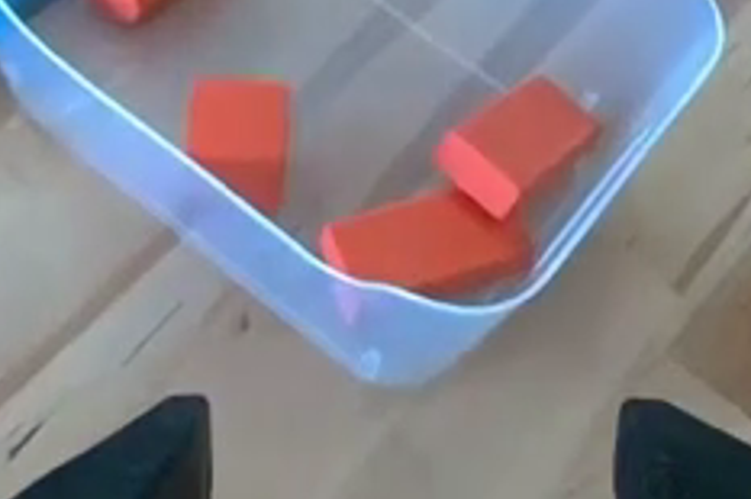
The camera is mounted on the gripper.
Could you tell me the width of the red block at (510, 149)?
33 millimeters

